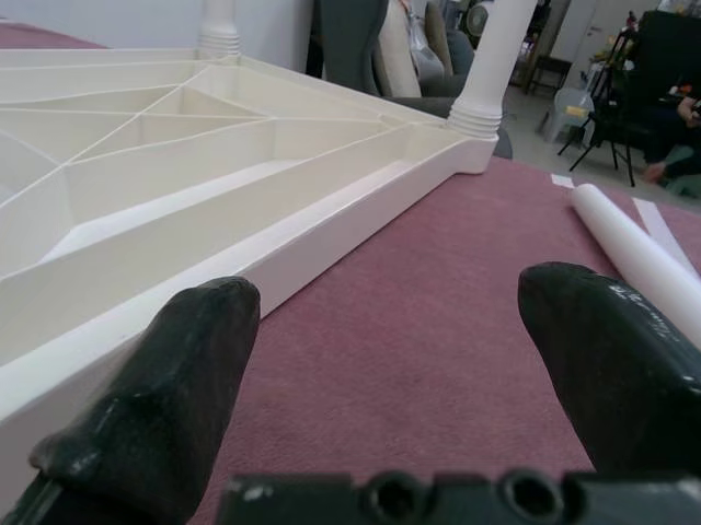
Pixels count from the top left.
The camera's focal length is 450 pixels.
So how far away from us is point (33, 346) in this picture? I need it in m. approximately 0.140 metres
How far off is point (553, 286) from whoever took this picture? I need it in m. approximately 0.089 metres
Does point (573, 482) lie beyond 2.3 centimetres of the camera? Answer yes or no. yes
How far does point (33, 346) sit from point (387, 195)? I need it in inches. approximately 7.2 inches
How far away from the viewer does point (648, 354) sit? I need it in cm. approximately 6.4 centimetres
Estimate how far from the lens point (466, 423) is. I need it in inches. approximately 6.8 inches
